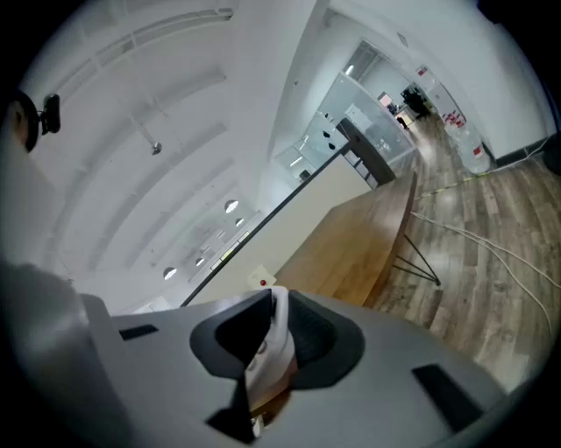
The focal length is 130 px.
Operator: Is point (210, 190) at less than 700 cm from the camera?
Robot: Yes.
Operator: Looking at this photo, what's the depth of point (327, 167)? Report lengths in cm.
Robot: It's about 100.8 cm away.
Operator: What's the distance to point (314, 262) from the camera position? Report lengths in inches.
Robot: 21.0 in.
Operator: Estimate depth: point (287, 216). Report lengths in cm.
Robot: Its depth is about 85.4 cm.
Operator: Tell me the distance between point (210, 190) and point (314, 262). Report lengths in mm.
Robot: roughly 4521 mm
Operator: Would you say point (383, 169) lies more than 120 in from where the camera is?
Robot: No.
